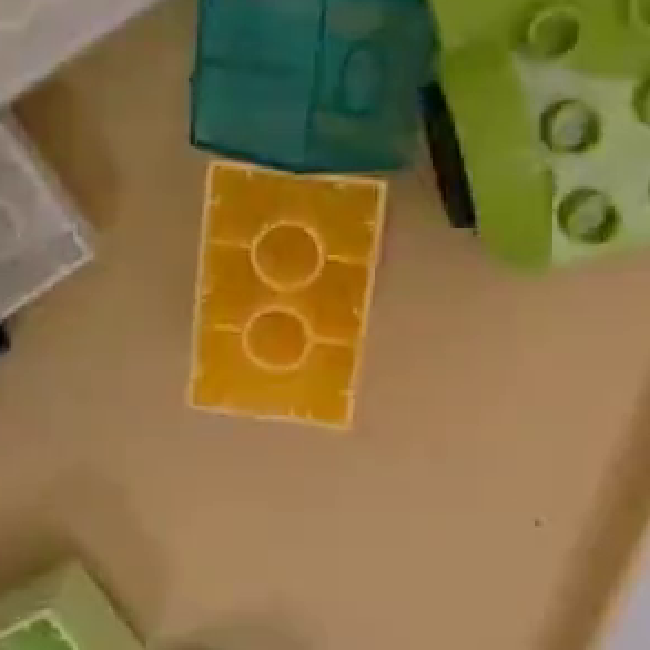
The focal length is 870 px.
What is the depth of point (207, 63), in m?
0.160
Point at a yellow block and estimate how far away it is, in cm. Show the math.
Position in the image: (289, 254)
Edge pixels: (270, 416), (297, 176)
Size in pixels = sqrt((297 - 270)^2 + (416 - 176)^2) = 242 px
Real size ≈ 4.7 cm
Distance = focal length * real size / size in pixels = 870 * 4.7 / 242 = 16.9 cm
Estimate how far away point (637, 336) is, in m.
0.178
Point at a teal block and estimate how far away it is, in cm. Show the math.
Position in the image: (313, 65)
Edge pixels: (197, 63), (427, 81)
Size in pixels = sqrt((427 - 197)^2 + (81 - 63)^2) = 231 px
Real size ≈ 4.2 cm
Distance = focal length * real size / size in pixels = 870 * 4.2 / 231 = 15.8 cm
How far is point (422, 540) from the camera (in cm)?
19.8
